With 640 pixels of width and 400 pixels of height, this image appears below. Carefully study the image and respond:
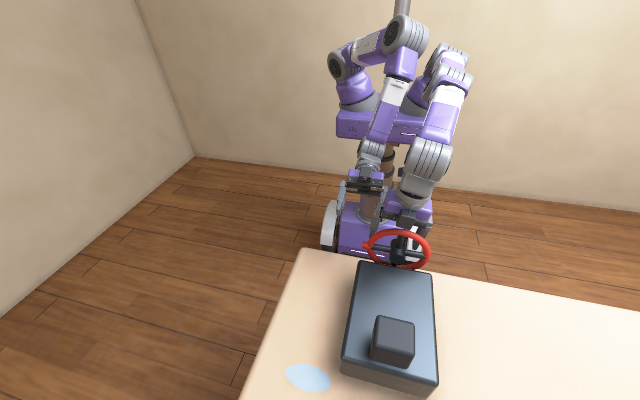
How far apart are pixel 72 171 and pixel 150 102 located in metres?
0.80

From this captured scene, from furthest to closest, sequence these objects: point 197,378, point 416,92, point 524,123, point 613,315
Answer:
1. point 524,123
2. point 197,378
3. point 416,92
4. point 613,315

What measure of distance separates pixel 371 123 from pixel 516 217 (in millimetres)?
1781

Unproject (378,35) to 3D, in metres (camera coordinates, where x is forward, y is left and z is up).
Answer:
(0.749, -0.167, 0.469)

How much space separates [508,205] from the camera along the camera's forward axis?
2016 mm

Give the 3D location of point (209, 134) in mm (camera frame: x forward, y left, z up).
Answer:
(2500, 1053, 624)

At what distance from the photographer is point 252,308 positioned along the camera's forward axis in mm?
1443

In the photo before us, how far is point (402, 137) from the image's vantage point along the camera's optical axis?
98.7cm

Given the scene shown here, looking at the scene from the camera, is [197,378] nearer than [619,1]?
Yes

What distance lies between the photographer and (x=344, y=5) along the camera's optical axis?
5.236 ft

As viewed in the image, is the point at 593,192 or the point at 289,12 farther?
the point at 593,192

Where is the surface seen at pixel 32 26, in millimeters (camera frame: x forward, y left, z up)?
(1400, 1534, 926)

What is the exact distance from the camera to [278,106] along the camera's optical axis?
2.13m

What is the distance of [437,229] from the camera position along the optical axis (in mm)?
1848

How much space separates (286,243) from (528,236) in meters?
1.64

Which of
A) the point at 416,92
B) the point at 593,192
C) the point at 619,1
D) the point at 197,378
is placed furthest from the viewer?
the point at 593,192

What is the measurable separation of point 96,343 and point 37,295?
0.60 meters

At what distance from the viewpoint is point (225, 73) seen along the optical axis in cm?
207.1

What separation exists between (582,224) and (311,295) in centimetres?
219.6

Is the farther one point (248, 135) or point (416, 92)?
point (248, 135)

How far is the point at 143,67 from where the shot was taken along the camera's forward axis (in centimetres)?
204.3

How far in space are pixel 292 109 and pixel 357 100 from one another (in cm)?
122.7

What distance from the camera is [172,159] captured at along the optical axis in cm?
245.5
